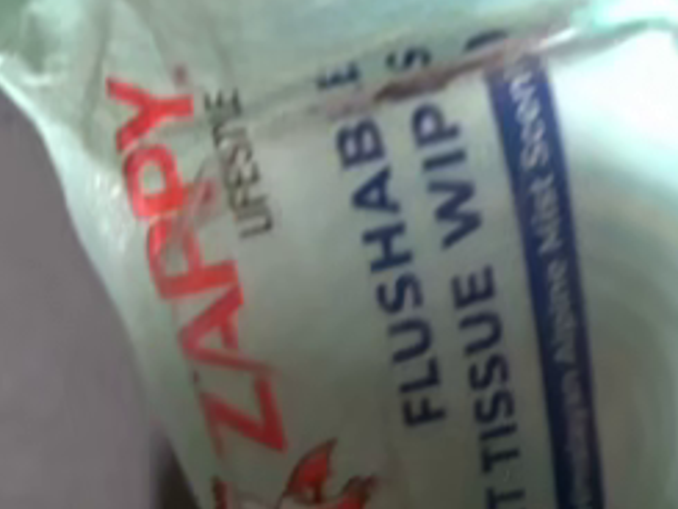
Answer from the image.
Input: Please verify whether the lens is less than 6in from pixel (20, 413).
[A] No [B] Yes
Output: B
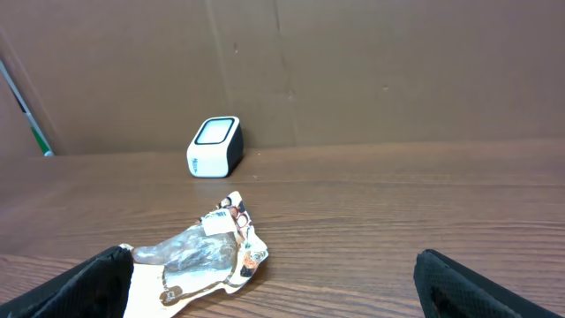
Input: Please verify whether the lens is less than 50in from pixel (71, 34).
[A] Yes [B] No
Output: A
